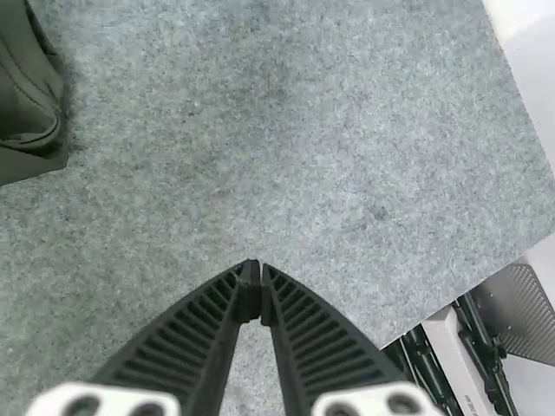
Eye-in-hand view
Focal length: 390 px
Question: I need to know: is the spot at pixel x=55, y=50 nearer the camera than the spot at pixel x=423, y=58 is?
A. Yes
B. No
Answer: A. Yes

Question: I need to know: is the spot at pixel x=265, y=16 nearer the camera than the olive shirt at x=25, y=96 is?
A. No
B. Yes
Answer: A. No

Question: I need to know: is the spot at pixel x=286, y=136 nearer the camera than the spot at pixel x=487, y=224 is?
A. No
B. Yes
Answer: B. Yes

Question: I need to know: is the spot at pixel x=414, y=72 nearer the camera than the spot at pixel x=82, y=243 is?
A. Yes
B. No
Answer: B. No

